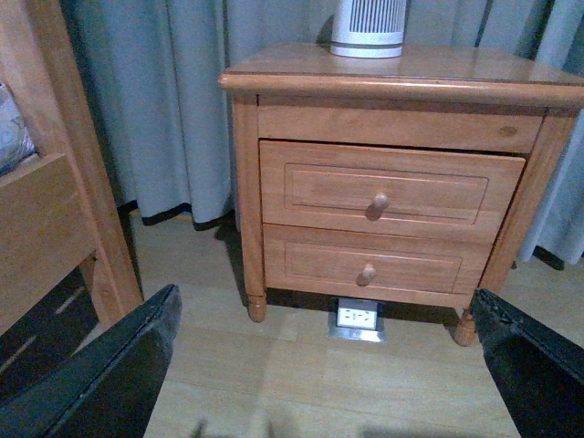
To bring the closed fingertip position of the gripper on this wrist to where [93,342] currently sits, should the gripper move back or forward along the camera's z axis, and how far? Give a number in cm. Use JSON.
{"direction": "back", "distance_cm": 2.6}

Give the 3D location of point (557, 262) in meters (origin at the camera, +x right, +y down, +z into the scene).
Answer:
(0.690, 0.099, 0.938)

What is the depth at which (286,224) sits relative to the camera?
1.971 feet

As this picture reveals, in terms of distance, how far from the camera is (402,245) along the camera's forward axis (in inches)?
23.07

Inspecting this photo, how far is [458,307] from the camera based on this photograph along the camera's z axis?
2.113 ft

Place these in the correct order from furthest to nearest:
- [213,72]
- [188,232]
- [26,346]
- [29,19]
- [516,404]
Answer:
[188,232]
[213,72]
[26,346]
[29,19]
[516,404]

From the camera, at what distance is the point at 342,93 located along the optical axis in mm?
468

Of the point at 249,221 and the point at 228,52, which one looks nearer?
the point at 249,221

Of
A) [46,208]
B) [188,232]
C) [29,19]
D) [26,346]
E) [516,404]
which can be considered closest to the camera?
[516,404]

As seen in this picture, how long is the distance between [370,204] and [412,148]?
0.337 feet

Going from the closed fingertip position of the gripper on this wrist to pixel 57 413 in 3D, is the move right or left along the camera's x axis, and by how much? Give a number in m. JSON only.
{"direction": "left", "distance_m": 0.047}

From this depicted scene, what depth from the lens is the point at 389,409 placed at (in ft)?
1.988

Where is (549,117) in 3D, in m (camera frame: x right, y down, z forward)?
(0.324, -0.134, 0.453)

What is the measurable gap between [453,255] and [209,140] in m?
0.616

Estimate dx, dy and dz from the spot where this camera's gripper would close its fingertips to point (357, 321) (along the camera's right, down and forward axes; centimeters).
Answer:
(12.5, 17.8, 64.1)

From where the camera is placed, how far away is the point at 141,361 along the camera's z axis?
80mm

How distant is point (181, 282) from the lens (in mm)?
867

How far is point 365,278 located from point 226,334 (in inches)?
12.19

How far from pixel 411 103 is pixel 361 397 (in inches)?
18.95

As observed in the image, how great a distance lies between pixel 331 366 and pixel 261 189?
0.356m

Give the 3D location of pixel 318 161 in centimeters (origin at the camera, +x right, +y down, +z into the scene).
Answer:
(3.8, -9.1, 53.3)

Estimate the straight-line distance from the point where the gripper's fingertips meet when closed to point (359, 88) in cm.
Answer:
41.5

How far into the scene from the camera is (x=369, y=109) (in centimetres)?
48.2

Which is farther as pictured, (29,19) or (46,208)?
(46,208)

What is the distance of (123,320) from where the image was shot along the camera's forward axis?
3.26 inches

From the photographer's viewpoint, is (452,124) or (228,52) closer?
(452,124)

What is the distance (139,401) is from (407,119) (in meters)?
0.476
